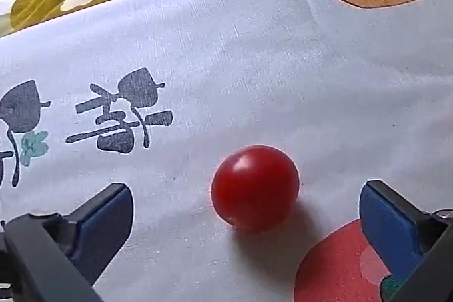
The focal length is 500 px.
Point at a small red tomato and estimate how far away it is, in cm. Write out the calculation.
Location: (254, 187)
Edge pixels: (231, 225), (280, 150)
Apparent span = √((280 - 231)² + (225 - 150)²) = 90 px
Physical span ≈ 3.3 cm
Depth = focal length × physical span / apparent span = 500 × 3.3 / 90 = 18.3 cm
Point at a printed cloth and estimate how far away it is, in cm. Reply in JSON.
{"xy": [229, 44], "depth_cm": 26.0}
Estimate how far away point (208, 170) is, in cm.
20.6
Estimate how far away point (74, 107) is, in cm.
24.2
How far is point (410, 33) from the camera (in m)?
0.247
